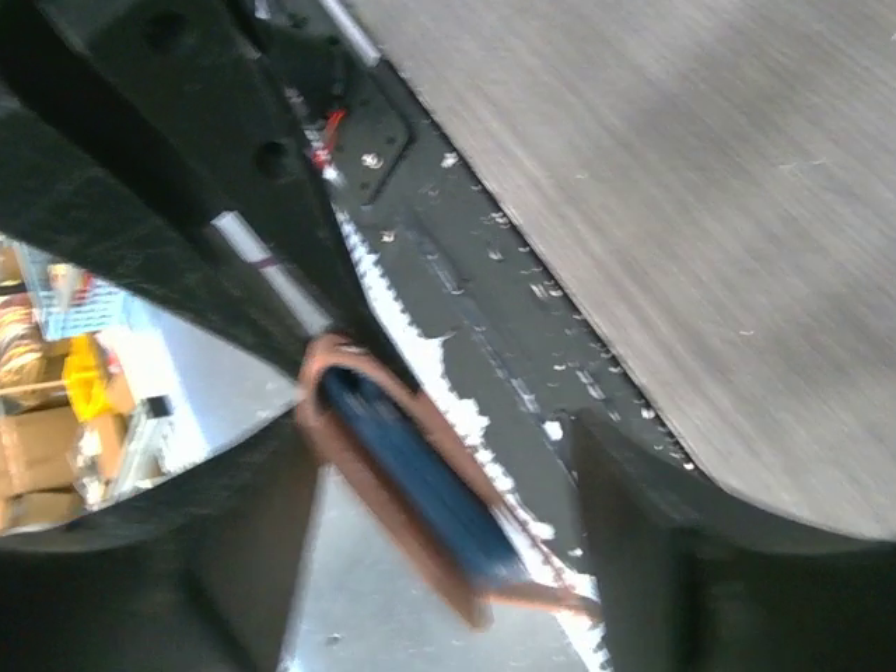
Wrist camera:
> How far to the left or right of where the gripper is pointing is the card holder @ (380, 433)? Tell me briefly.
I'd say 1.4 centimetres left.
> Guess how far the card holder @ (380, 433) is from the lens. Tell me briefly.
The camera is 12.7 centimetres from the card holder @ (380, 433).
